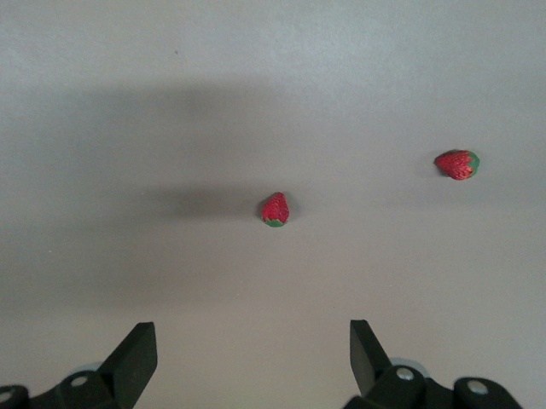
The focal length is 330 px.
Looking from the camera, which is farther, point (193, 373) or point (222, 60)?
point (193, 373)

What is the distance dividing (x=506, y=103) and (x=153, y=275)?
1.437ft

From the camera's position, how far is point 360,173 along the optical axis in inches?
14.27

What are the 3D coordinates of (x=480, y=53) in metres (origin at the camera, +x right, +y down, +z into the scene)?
(0.200, -0.149, 0.319)

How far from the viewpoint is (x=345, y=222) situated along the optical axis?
15.13 inches

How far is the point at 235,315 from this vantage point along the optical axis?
17.00 inches

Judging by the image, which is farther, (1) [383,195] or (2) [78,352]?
(2) [78,352]

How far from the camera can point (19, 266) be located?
1.304 ft

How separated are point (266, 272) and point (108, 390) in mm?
303

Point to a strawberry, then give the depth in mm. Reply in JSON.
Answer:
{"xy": [275, 209], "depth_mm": 355}

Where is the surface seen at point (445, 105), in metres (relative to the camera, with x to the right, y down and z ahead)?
(0.175, -0.104, 0.337)

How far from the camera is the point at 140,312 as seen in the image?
42.7 cm

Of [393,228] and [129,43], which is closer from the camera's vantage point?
[129,43]

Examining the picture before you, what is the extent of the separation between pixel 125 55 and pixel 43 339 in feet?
1.27

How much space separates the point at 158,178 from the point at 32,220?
0.16m

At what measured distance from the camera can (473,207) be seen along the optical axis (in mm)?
379

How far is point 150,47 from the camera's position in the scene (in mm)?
311

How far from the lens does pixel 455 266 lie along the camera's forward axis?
0.41 metres
